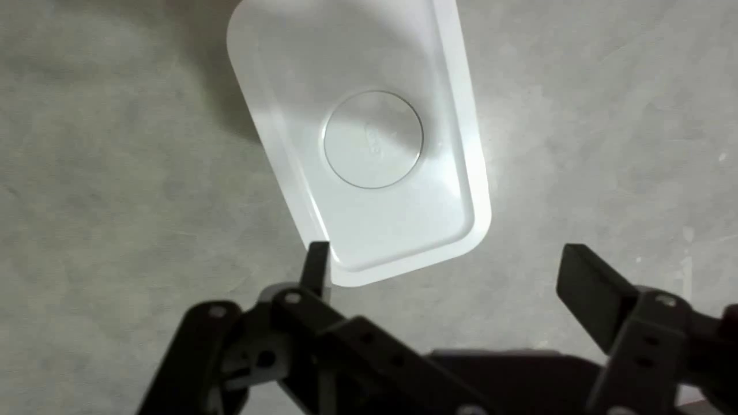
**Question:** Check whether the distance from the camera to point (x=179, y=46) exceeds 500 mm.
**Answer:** no

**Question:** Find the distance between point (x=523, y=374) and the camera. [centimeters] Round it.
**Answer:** ~9 cm

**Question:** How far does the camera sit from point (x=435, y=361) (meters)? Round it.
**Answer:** ~0.09 m

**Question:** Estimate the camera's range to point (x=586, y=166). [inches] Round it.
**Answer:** ~16 in

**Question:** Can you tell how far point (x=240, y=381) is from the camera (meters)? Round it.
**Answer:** ~0.11 m

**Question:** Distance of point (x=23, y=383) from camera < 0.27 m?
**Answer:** no

